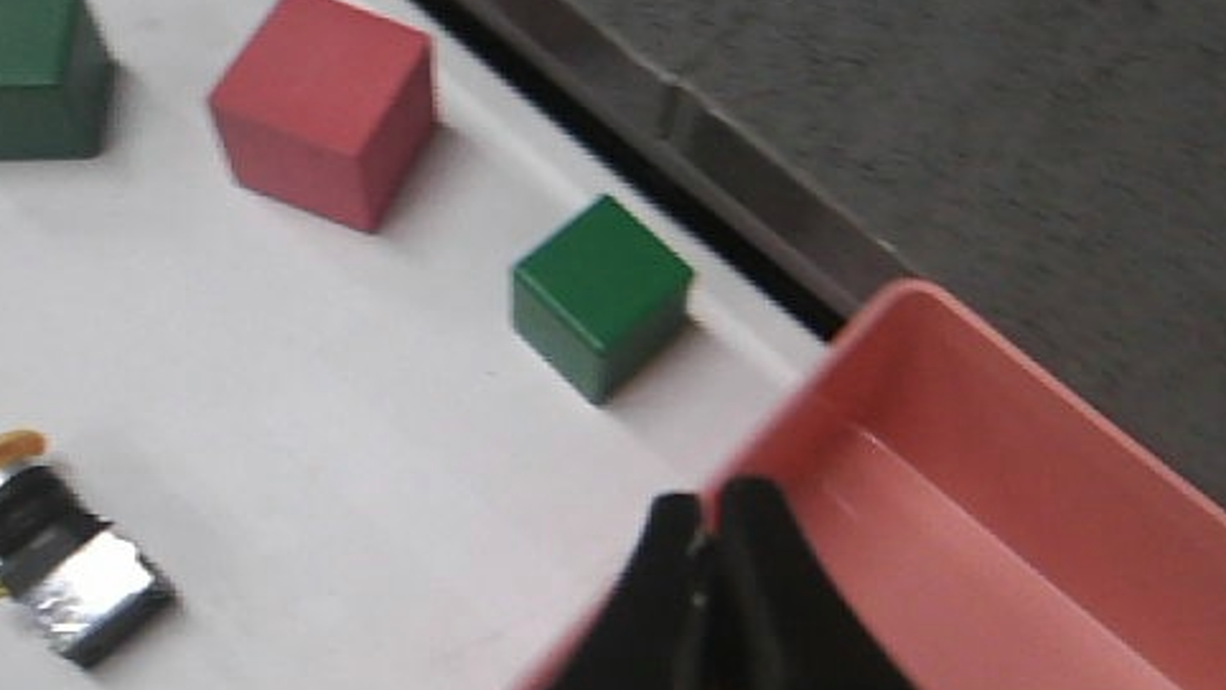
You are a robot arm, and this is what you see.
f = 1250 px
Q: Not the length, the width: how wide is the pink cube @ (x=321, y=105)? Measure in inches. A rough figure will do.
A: 3 in
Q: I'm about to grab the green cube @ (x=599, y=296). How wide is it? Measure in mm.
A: 60 mm
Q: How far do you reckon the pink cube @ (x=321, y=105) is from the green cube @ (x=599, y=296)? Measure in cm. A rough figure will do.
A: 12 cm
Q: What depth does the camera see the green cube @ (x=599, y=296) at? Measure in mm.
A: 445 mm
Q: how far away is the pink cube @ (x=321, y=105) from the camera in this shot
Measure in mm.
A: 456 mm
